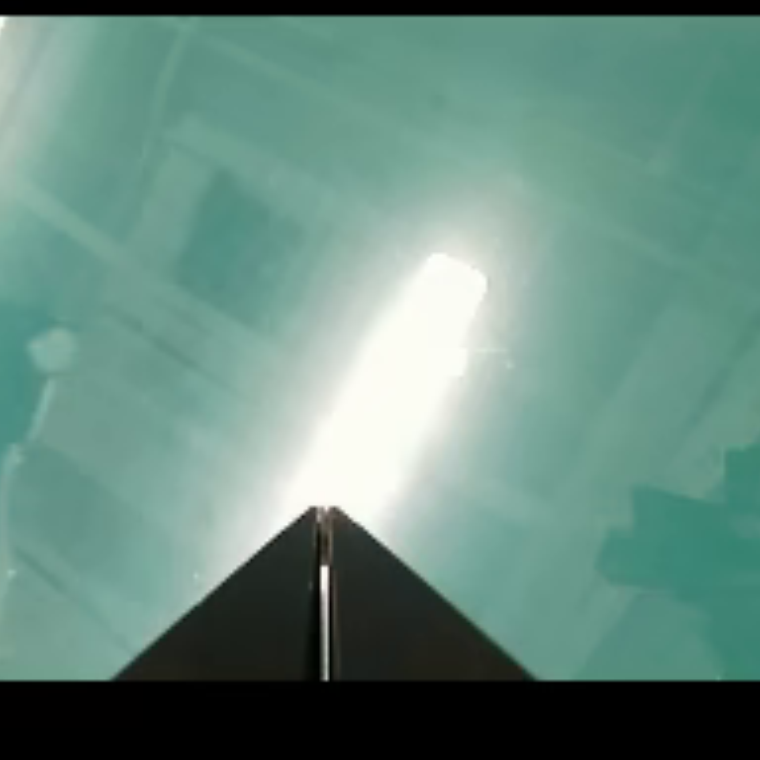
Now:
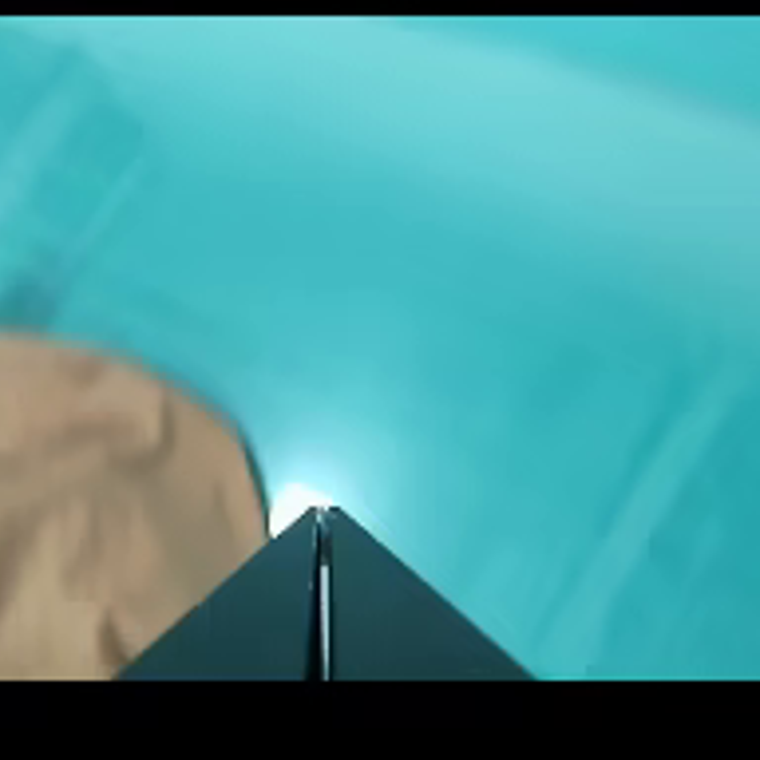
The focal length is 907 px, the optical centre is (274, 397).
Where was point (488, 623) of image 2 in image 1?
[617, 404]
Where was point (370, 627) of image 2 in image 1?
on the gripper
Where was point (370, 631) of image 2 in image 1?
on the gripper
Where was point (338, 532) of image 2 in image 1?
on the gripper
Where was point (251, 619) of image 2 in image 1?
on the gripper
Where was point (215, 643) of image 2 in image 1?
on the gripper
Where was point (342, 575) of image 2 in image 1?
on the gripper
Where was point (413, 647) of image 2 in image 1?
on the gripper
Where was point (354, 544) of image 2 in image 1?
on the gripper
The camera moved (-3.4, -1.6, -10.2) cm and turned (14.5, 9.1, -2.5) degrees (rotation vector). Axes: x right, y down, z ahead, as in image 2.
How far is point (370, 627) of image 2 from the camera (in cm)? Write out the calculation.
In image 1: it moves with the camera, so can't triangulate
Depth by eye ~ 12.0 cm
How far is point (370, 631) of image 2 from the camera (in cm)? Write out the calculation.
In image 1: it moves with the camera, so can't triangulate
Depth by eye ~ 11.9 cm
